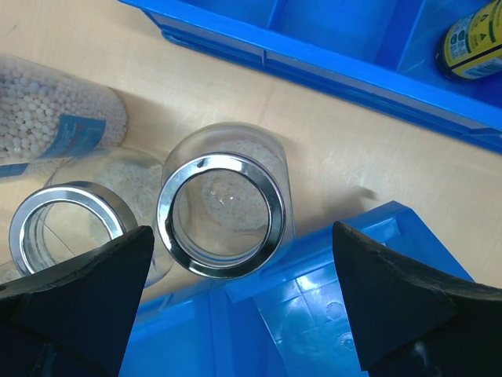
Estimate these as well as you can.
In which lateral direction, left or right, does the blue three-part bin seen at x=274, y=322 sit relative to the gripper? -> Right, no doubt.
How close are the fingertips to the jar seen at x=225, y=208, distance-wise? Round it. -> I estimate 11 centimetres.
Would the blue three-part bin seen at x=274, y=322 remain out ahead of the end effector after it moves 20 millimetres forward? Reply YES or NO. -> NO
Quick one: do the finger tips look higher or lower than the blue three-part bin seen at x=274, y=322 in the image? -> In the image, the finger tips appear higher than the blue three-part bin seen at x=274, y=322.
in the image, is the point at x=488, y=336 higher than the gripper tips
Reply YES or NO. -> NO.
